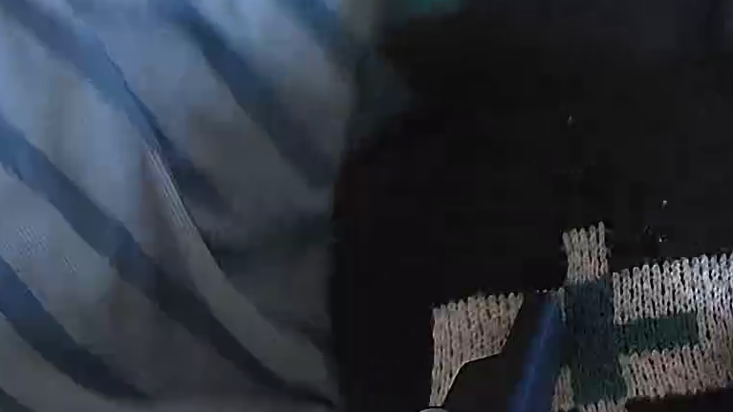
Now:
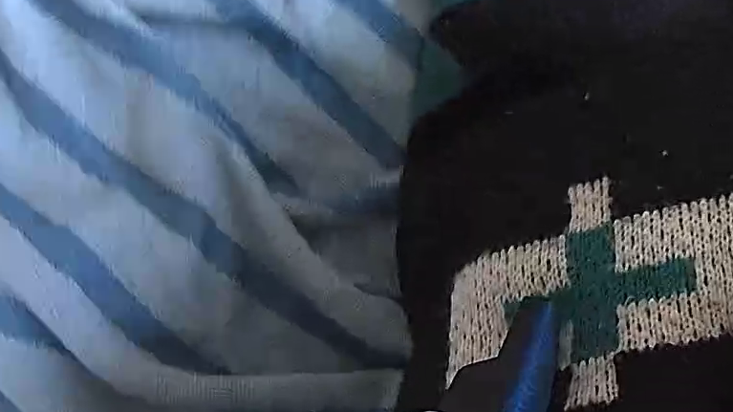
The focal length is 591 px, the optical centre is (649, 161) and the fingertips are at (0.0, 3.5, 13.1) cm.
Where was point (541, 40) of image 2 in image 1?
[501, 64]
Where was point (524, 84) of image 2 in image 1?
[486, 108]
